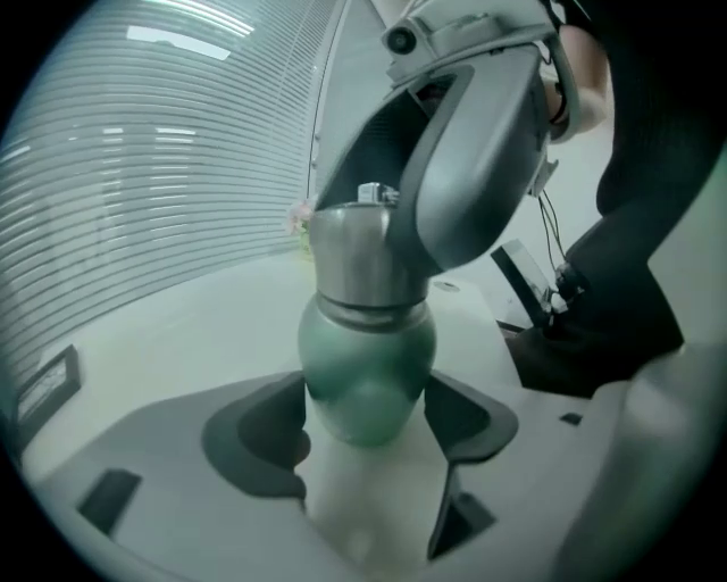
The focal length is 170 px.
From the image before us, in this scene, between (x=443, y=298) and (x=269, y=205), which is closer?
(x=443, y=298)

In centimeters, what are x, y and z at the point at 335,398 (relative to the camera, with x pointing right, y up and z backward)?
(-1.2, -4.4, -6.2)

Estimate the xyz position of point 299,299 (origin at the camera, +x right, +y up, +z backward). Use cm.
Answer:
(-11.0, -1.6, -27.4)

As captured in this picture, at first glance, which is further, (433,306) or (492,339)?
(433,306)

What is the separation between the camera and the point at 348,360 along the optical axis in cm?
5.4

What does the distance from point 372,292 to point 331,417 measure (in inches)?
2.69

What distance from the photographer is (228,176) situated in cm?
30.3

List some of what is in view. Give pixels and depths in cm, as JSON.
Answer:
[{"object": "travel cup", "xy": [366, 358], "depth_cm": 5.3}]

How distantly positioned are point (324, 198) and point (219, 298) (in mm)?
290

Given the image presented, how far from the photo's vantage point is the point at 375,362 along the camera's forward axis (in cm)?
5.3

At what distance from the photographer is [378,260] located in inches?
1.79

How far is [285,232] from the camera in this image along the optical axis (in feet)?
1.714

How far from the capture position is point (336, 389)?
0.196 ft

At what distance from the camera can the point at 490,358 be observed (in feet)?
0.561

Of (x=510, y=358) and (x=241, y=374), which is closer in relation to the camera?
(x=241, y=374)

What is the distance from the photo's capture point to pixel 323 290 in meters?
0.057

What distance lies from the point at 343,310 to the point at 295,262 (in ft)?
1.500

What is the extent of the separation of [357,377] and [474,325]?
24.4cm
